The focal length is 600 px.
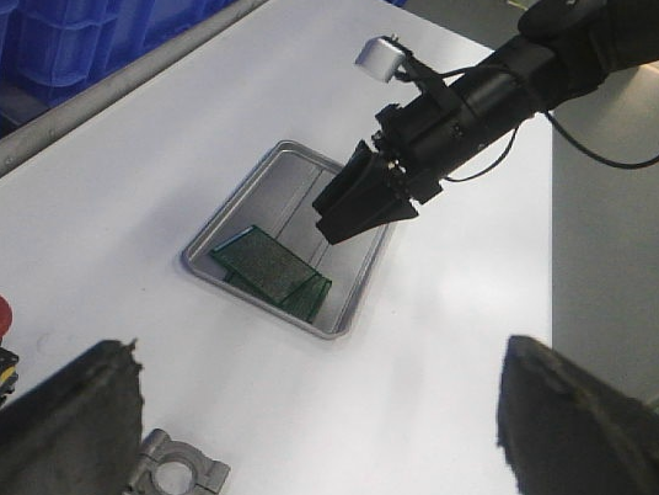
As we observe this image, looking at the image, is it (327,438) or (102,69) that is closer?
(327,438)

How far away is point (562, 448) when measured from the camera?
8.9 cm

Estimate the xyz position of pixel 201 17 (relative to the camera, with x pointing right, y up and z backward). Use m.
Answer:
(-0.152, 0.270, -0.712)

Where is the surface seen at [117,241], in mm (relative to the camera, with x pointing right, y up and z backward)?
(-160, 4, -454)

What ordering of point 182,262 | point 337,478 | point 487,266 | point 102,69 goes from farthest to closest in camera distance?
1. point 487,266
2. point 102,69
3. point 182,262
4. point 337,478

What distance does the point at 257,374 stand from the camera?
41.7 centimetres

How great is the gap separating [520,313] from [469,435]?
16.4 cm

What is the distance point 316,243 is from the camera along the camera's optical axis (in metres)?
0.54

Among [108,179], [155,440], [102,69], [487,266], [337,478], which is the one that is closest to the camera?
[155,440]

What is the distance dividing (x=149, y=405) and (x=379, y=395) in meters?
0.16

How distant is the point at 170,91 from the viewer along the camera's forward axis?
62.4 cm

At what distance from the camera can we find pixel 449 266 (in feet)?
1.91

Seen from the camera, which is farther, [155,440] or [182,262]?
[182,262]

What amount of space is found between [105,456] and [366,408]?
13.76 inches

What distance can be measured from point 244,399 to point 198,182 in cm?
21.8

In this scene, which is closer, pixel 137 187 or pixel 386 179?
pixel 386 179

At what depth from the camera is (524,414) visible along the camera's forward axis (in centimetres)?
10.2

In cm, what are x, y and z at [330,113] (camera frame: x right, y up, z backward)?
(0.1, 15.7, -71.0)

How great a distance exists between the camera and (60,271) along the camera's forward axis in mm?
414

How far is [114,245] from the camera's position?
1.475ft

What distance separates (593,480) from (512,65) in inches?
14.77

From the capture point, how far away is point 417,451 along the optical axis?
1.378ft

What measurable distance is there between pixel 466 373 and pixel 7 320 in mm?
338
